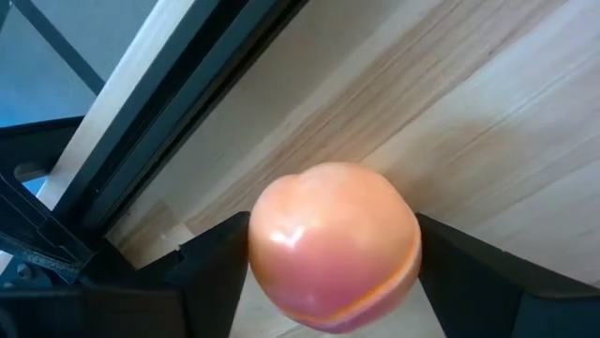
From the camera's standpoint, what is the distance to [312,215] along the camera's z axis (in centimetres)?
8.3

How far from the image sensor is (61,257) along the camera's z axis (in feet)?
0.423

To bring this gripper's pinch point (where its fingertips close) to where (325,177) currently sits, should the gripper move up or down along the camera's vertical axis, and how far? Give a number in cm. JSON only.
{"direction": "up", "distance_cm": 1.7}

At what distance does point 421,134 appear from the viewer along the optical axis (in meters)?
0.113

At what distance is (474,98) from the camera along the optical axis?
0.343ft

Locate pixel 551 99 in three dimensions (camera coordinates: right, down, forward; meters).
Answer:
(0.081, -0.023, 0.098)

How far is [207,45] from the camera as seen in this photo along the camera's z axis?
4.55 inches

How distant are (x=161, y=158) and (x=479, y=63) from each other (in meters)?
0.141

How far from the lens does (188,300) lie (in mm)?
61

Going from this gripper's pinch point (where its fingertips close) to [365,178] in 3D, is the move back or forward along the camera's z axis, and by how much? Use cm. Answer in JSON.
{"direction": "back", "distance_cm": 2.1}

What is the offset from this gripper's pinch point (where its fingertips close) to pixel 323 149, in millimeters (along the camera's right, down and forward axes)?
(-1, -28, 18)

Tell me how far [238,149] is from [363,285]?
0.281ft

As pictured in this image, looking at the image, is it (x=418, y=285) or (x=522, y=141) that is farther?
(x=418, y=285)

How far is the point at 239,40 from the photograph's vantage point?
0.113 meters

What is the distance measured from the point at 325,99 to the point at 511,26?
0.065 meters

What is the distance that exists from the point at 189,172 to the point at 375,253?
108mm

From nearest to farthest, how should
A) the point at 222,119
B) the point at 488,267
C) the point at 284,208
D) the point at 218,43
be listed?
1. the point at 488,267
2. the point at 284,208
3. the point at 218,43
4. the point at 222,119

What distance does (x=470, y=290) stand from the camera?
0.073 m

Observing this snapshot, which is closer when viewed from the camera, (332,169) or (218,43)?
(332,169)

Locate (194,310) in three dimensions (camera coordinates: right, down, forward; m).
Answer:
(-0.023, 0.029, 0.063)

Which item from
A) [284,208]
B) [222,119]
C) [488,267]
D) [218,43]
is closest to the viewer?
[488,267]

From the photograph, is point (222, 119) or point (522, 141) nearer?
point (522, 141)

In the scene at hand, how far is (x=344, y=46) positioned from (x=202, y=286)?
0.094m

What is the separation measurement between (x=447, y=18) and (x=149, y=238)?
18.0cm

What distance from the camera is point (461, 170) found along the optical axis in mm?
112

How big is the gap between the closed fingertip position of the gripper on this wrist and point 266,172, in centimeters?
4.4

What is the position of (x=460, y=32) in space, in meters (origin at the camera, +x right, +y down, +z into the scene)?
(0.053, -0.047, 0.101)
